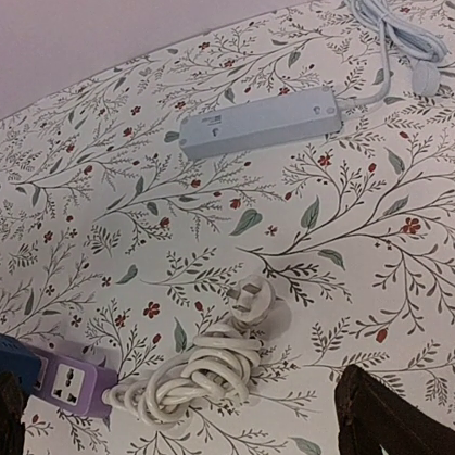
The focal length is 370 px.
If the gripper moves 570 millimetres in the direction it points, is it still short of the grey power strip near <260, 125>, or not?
Nope.
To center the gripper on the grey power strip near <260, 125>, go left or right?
Right.
